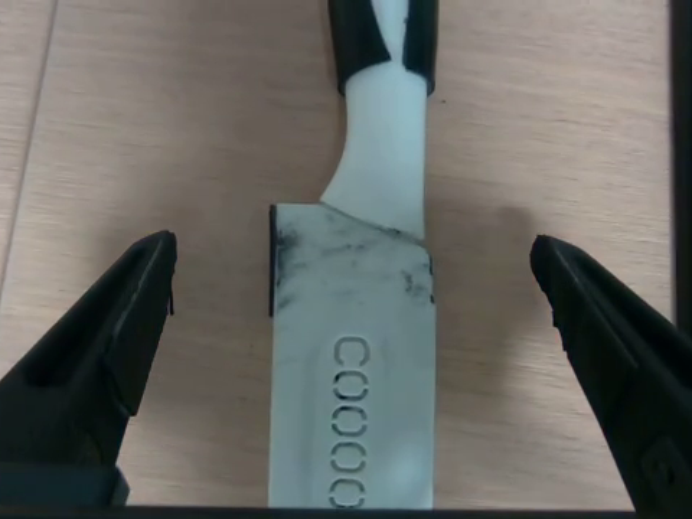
The surface at (381, 143) appears at a camera distance of 139 mm.
Relative to the camera, the surface at (632, 180) sits at a depth of 169 mm.
From the viewpoint of this photo, the surface at (325, 82) is 161 mm away.
The surface at (343, 364) appears at a camera distance of 120 mm.
The distance between the camera and the surface at (35, 260) comes out to 139 mm.
